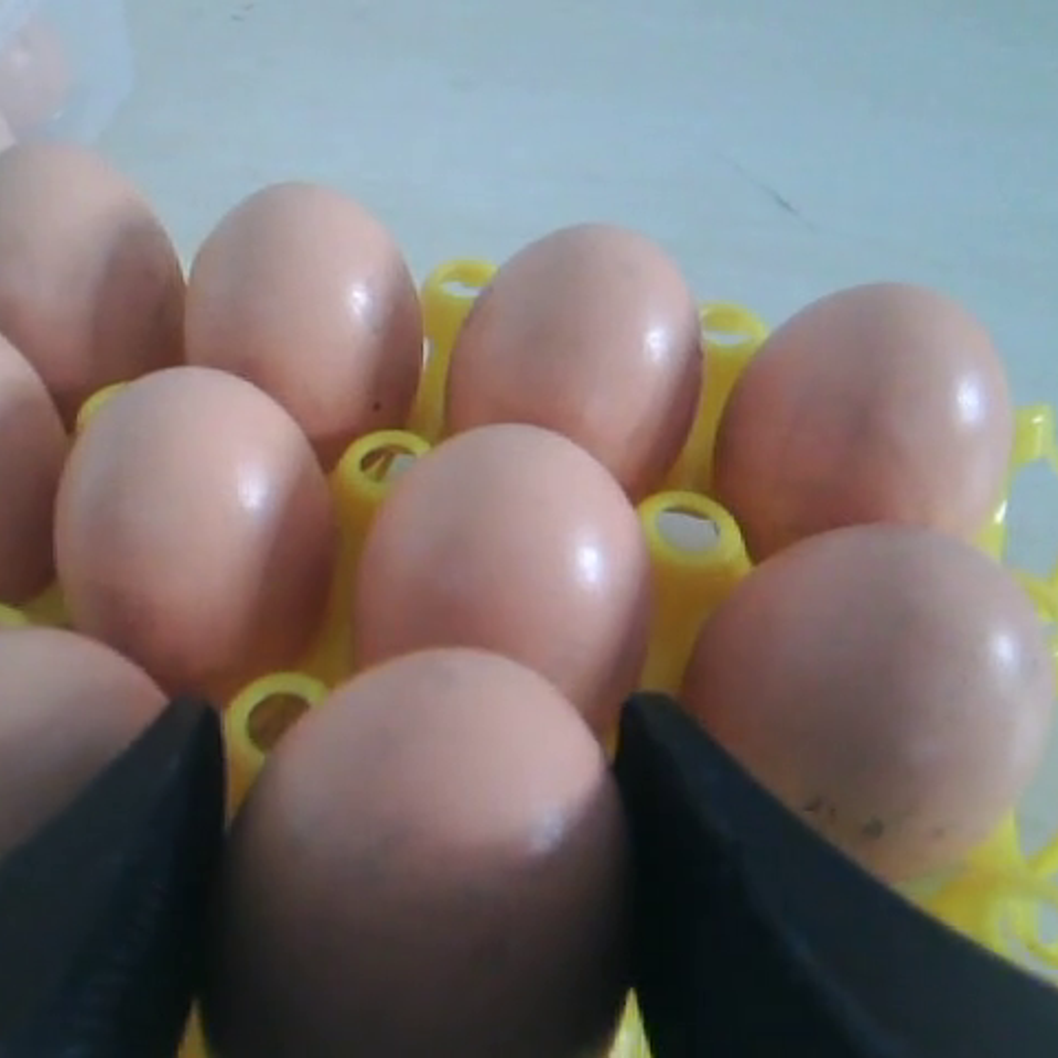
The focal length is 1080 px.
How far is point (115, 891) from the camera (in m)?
0.081
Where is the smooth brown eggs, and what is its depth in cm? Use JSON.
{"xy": [501, 563], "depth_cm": 13.4}
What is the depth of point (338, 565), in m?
0.166
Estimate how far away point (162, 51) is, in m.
0.356
